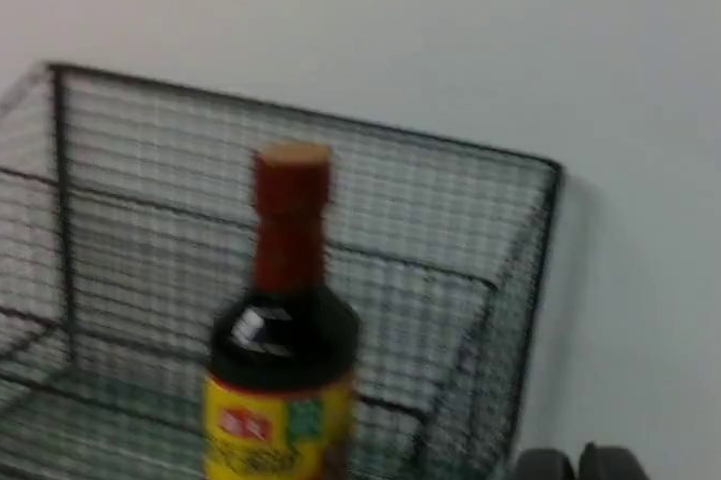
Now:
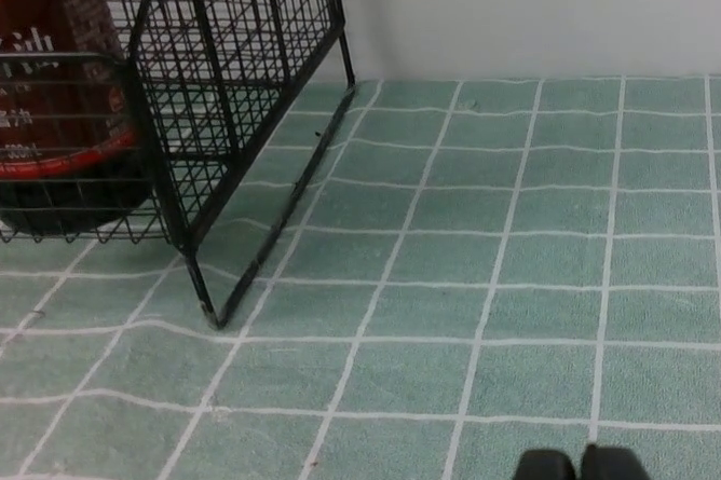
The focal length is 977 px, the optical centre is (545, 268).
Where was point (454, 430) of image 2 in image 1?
out of view
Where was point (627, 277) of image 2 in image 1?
out of view
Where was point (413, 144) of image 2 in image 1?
out of view
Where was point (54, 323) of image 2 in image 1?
out of view
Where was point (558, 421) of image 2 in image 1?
out of view
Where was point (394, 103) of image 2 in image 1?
out of view
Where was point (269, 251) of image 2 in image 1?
out of view
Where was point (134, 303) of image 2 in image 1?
out of view
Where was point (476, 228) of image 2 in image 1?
out of view
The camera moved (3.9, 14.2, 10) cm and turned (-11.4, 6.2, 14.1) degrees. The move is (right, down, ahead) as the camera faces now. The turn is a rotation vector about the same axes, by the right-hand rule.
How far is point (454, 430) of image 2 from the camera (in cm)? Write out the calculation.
In image 1: out of view, so can't triangulate
Depth by eye ≈ 34.8 cm
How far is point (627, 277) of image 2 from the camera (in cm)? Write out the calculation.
In image 1: out of view, so can't triangulate
Depth by eye ≈ 42.1 cm
